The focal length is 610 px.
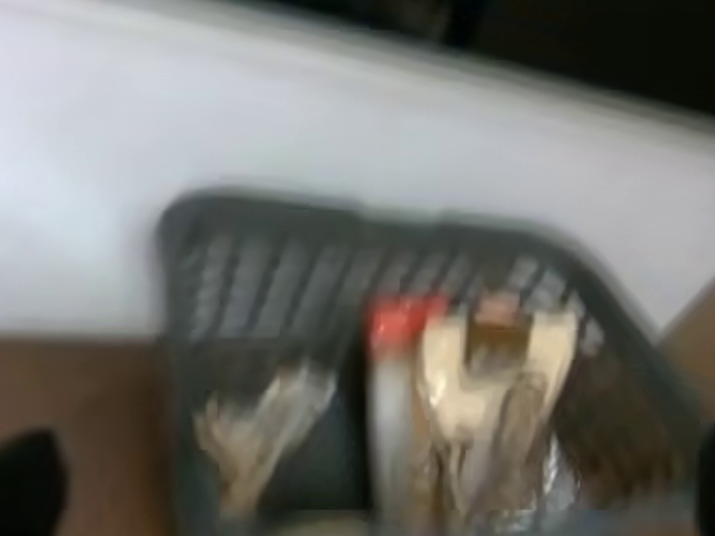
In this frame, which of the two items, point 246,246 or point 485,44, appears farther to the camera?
point 485,44

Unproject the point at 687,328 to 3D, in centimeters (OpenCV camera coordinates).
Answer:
(53.5, 9.8, 99.8)

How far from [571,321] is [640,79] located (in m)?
0.30

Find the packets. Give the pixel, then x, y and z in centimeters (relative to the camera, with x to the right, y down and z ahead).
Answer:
(470, 416), at (10.5, 14.0, 58.0)

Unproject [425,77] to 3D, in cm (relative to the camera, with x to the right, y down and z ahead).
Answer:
(6.2, -17.6, 56.0)

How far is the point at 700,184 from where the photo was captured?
2.611ft

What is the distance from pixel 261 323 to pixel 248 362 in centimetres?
6.2

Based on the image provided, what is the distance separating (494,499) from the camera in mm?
550

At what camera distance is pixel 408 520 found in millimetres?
541

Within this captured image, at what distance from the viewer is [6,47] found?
0.44 meters

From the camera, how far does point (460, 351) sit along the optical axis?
1.948ft

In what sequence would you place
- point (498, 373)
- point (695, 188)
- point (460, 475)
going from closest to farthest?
point (460, 475) < point (498, 373) < point (695, 188)

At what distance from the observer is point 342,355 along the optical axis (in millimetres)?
659

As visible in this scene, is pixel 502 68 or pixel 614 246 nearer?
pixel 502 68

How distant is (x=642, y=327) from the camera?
0.57 meters

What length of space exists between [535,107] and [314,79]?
0.24m

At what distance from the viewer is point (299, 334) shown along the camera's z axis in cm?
62.7
